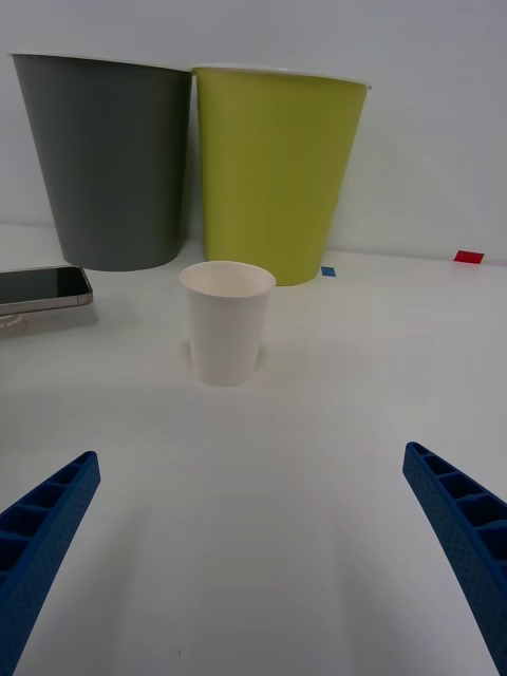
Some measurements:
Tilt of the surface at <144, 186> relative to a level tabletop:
84 deg
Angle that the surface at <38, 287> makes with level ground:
1 deg
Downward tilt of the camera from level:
29 deg
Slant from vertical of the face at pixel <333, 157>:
10 deg
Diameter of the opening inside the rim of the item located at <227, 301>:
6.5cm
